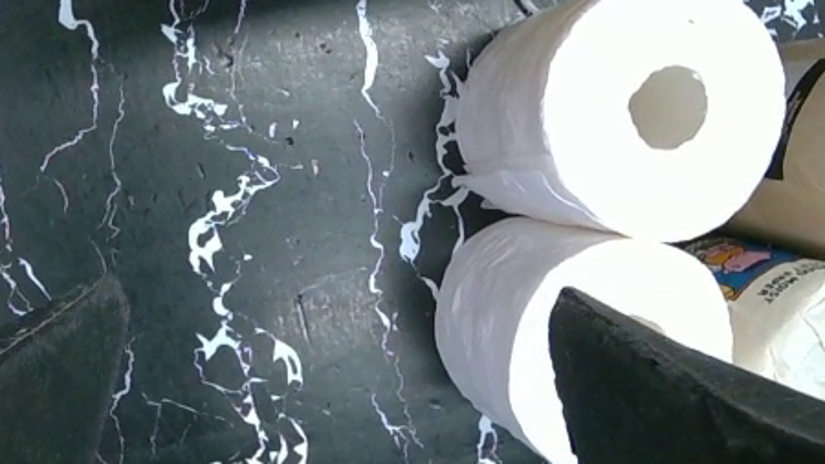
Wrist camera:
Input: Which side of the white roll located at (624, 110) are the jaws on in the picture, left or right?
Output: left
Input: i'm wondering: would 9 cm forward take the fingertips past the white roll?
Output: No.
